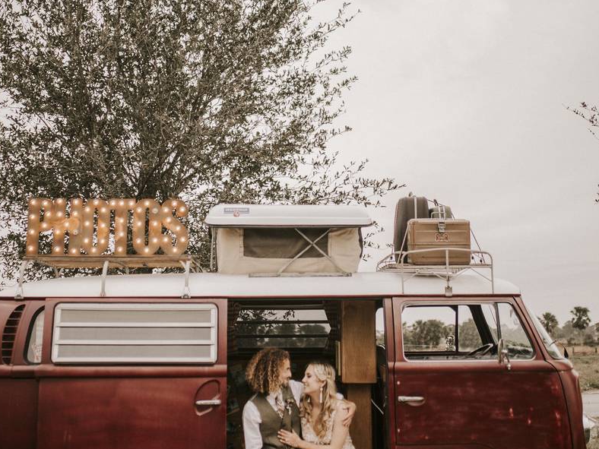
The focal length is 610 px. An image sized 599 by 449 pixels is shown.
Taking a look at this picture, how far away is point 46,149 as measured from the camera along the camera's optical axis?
9671mm

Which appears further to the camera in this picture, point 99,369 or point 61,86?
point 61,86

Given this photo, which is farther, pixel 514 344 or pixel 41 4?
pixel 41 4

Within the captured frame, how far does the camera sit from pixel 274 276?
567 cm

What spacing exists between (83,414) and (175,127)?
210 inches

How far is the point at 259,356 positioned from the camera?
17.3 ft

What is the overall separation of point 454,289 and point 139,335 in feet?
9.37

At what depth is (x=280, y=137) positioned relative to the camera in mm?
10330

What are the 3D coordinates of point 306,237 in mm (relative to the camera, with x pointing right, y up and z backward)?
(67, -122, -5780)

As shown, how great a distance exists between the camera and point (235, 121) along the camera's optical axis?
32.1 feet

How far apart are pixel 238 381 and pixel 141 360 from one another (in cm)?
177

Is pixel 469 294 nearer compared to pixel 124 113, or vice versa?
pixel 469 294

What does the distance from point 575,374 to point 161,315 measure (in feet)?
12.0

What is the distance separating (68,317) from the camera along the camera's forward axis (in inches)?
209

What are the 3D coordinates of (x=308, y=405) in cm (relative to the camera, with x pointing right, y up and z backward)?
(7, -154, -525)

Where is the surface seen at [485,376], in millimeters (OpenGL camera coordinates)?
(1605, -1314, -5361)

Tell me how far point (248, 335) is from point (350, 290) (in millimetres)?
2169

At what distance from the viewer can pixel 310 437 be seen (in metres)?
5.15

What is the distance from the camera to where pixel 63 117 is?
990 centimetres

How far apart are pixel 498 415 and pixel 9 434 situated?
412 centimetres

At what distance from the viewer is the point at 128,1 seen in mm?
10206
